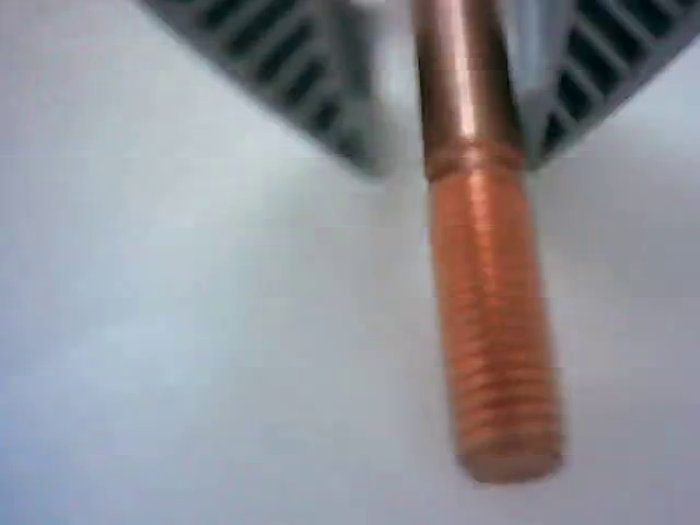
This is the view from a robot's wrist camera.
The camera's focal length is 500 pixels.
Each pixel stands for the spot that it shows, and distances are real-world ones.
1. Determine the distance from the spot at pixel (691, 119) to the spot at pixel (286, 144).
77 millimeters
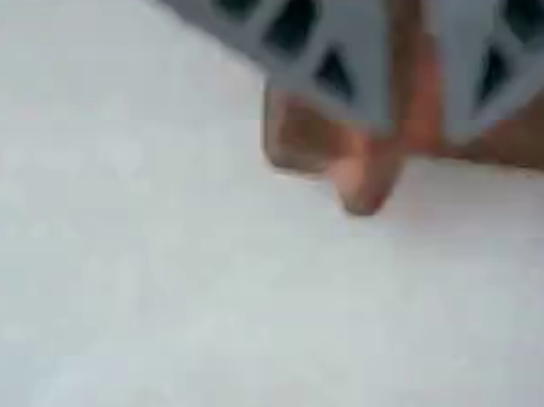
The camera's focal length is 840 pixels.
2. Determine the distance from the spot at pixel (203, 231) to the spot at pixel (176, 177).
12 millimeters
